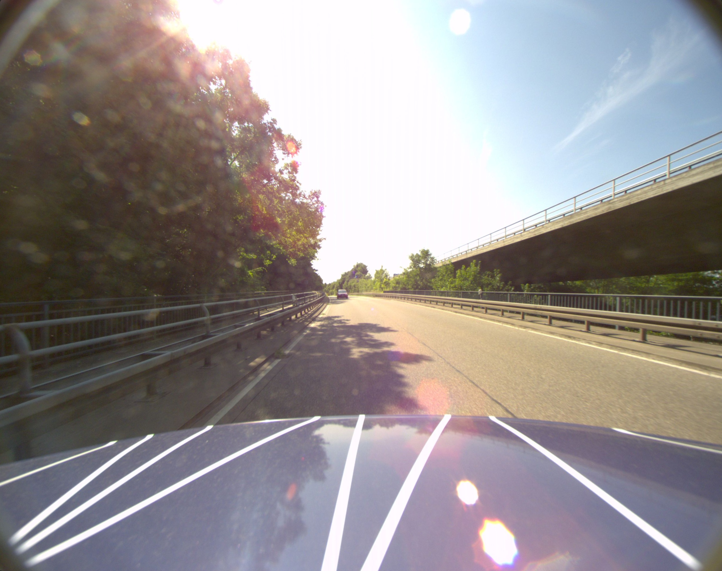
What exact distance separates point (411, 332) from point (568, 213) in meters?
15.6

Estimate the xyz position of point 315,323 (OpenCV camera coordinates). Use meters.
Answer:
(-2.23, 1.67, 11.97)

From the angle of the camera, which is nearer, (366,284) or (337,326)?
(337,326)

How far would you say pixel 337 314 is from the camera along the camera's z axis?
52.9 feet

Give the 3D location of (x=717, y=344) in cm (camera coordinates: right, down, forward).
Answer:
(603, 95, 430)

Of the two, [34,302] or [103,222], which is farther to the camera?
[103,222]

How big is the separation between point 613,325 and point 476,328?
3959 millimetres

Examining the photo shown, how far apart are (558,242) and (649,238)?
5.55 m

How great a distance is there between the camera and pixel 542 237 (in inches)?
757

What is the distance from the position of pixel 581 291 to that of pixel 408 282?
53272 mm

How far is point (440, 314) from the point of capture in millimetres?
14282

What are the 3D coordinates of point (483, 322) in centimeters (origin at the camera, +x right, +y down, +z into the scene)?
(517, 148, 1086)

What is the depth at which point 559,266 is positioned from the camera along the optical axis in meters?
23.0

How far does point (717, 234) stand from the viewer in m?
13.0

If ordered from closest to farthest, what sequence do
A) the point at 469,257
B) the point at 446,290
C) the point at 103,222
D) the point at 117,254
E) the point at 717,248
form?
1. the point at 117,254
2. the point at 103,222
3. the point at 717,248
4. the point at 446,290
5. the point at 469,257

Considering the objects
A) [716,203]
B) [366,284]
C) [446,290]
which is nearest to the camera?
[716,203]

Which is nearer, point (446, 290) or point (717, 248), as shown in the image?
point (717, 248)

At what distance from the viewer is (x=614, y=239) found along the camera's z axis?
17676mm

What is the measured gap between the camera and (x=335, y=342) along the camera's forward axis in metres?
7.87

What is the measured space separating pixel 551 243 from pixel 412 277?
14.7 meters

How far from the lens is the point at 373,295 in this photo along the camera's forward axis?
44.7m

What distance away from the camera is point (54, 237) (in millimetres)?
5941

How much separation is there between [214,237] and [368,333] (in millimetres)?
9459
